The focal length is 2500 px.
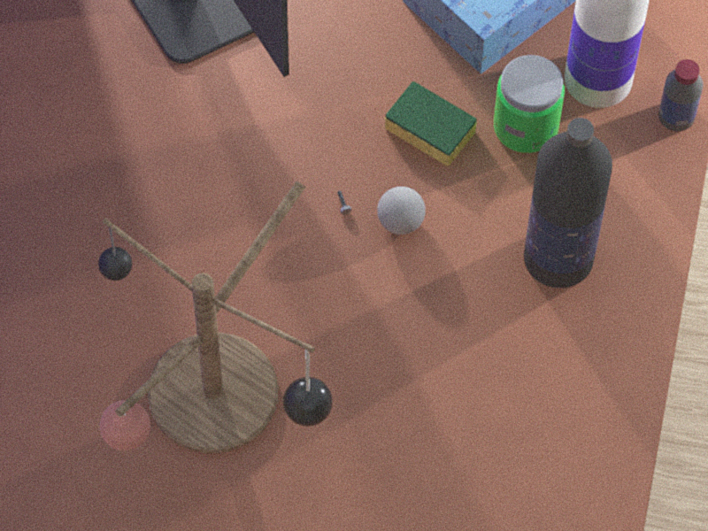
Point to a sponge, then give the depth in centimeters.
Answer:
(430,123), 317.1 centimeters

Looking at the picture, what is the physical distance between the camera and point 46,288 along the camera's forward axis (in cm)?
309.4

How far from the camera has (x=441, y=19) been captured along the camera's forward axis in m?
3.234

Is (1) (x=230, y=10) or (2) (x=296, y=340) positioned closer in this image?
(2) (x=296, y=340)

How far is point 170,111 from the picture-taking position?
10.545ft

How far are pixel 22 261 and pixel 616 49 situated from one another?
0.783 m

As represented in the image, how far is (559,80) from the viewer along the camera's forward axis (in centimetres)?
310.8

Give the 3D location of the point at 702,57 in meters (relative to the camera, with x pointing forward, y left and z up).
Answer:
(3.259, -0.454, 0.272)

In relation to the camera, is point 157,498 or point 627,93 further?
point 627,93

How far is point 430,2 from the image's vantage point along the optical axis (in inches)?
127.09

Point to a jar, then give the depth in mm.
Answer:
(528, 103), 3092 mm

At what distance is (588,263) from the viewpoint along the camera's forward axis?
306.9 centimetres

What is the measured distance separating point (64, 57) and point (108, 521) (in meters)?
0.651

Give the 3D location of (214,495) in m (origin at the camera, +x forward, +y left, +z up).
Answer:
(2.968, 0.165, -0.272)

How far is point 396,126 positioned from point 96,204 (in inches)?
15.41

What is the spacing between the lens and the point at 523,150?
3177 millimetres

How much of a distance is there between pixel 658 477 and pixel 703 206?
478 mm

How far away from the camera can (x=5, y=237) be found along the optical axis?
312.7 centimetres

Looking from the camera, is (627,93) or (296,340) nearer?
(296,340)
